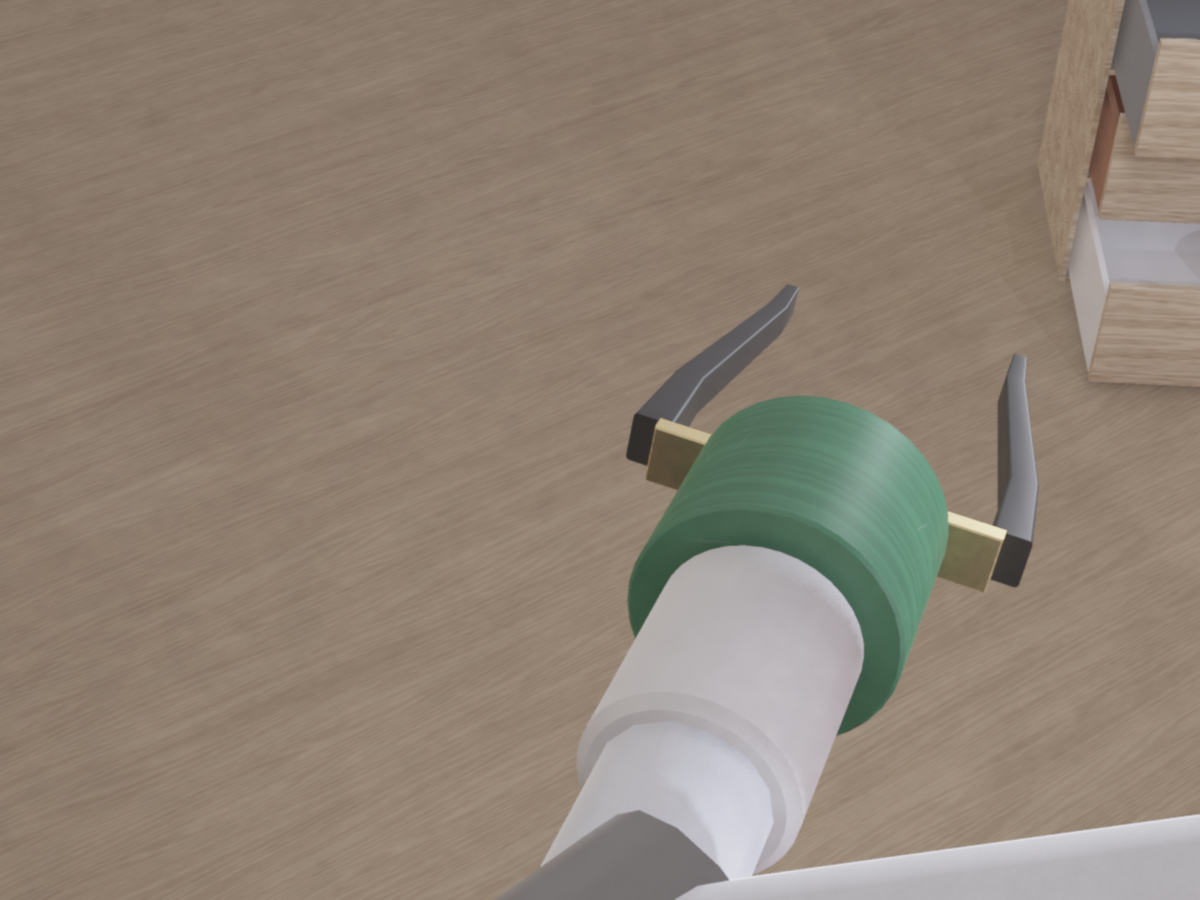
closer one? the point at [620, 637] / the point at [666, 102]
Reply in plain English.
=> The point at [620, 637] is closest.
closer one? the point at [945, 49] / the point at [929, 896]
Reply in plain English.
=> The point at [929, 896] is closest.
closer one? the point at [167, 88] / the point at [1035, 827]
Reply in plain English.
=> The point at [1035, 827] is closest.
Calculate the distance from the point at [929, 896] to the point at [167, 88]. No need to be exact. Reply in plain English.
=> It's about 278 cm.
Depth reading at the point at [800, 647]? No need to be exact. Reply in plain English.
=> Roughly 48 cm.
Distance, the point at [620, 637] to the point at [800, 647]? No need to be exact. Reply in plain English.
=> They're about 169 cm apart.
